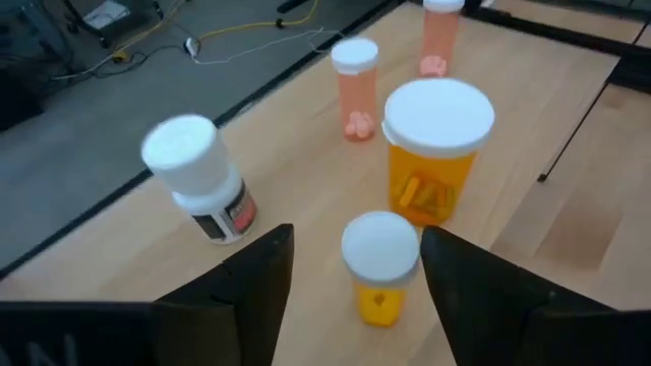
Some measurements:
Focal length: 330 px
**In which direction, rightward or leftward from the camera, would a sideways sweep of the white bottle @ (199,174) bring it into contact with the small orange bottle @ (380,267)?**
Rightward

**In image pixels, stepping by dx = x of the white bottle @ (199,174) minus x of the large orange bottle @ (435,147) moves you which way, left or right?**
Left

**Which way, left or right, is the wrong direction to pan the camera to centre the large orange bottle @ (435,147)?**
Left

